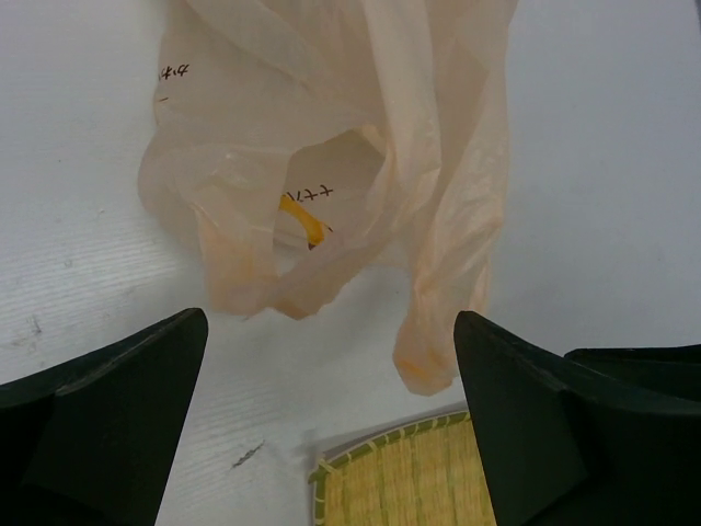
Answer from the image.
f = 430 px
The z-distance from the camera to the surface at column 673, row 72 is 567 millimeters.
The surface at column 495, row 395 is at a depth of 109 millimeters.
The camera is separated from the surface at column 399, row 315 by 381 millimeters.
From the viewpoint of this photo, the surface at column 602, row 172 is 498 millimeters away.
